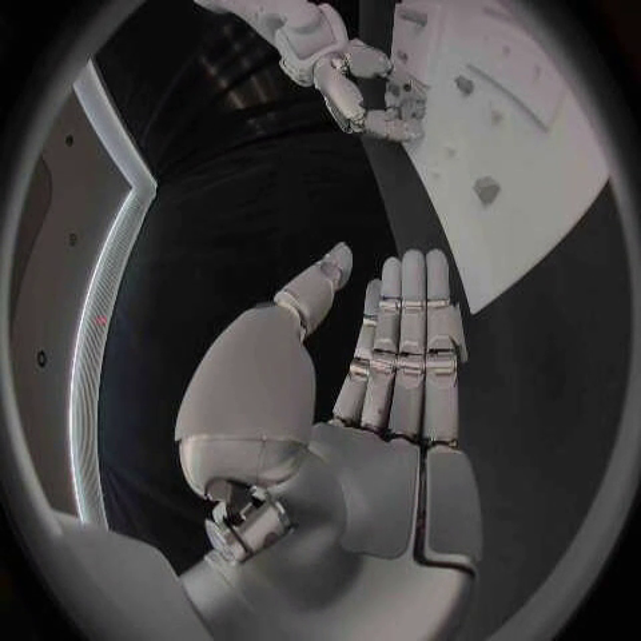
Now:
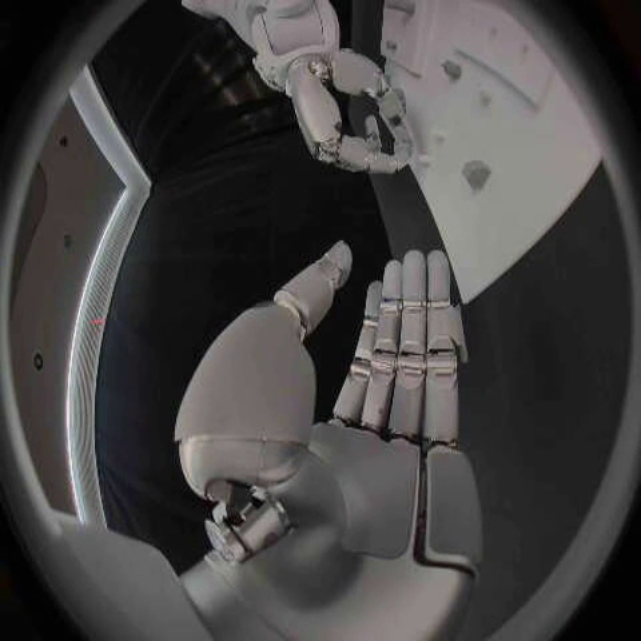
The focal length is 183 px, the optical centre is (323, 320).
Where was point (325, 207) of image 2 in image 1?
[330, 211]
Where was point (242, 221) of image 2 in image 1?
[247, 223]
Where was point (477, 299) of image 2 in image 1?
[485, 310]
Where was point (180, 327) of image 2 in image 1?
[186, 329]
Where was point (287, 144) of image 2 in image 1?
[292, 148]
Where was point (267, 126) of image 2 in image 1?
[272, 128]
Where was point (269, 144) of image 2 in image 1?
[274, 147]
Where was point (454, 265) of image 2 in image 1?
[463, 276]
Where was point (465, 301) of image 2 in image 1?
[473, 311]
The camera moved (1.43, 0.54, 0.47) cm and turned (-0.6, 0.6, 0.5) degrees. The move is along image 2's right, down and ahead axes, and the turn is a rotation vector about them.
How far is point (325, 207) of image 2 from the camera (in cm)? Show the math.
Same point in image 1: (330, 211)
Lens distortion: too large to triangulate
Depth ~ 88.0 cm
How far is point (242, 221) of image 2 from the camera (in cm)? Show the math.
Same point in image 1: (247, 223)
Lens distortion: too large to triangulate
Depth ~ 87.8 cm
